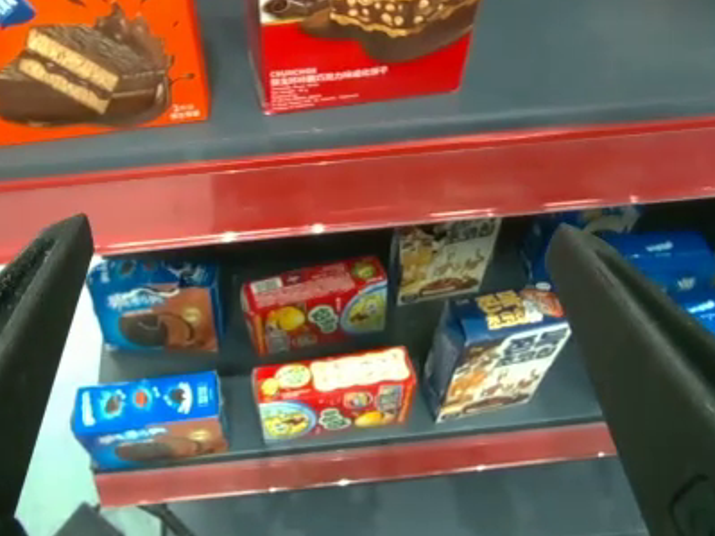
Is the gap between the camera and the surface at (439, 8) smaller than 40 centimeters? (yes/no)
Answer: yes
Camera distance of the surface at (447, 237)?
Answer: about 63.0 centimeters
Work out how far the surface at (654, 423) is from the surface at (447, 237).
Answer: about 53.6 centimeters
